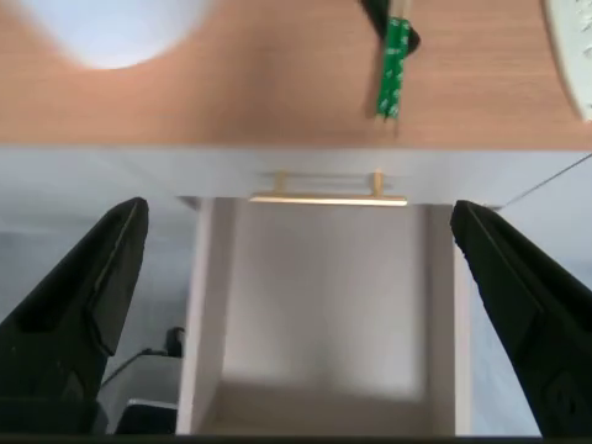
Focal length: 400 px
Query: How far does the surface at column 295, row 371 lie from the point of view of this shot? Roughly is fine.
Result: about 0.63 m
Query: i need the depth for the surface at column 138, row 191
Roughly is fine.
Result: about 0.44 m
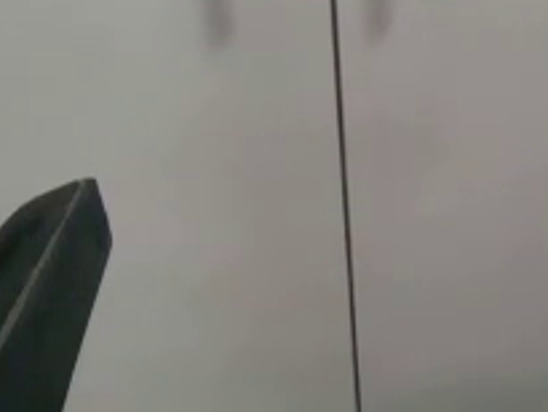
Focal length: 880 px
Query: How far does the surface at column 282, row 300 lie from the point of view of this shot? Roughly is fine.
Result: about 0.55 m
Query: i need the depth for the surface at column 380, row 378
Roughly is fine.
Result: about 0.60 m
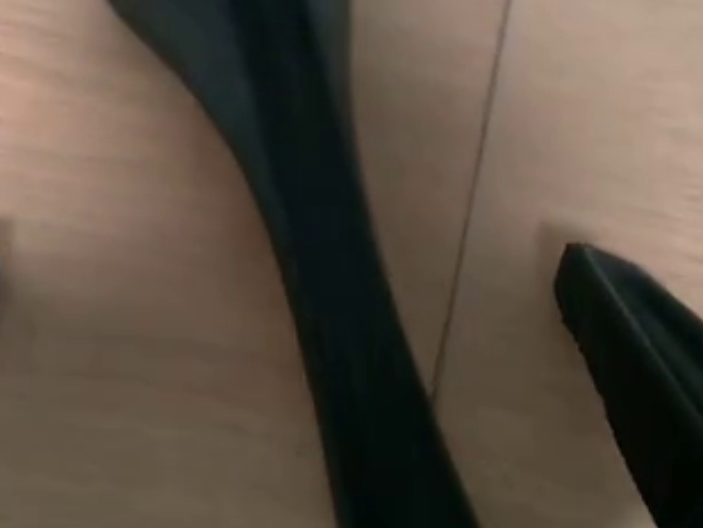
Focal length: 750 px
Query: How far does the surface at column 94, row 92 lie from the point of view of this shot? Roughly is fine.
Result: about 0.14 m
Query: i need the depth for the surface at column 437, row 333
Roughly is fine.
Result: about 0.14 m
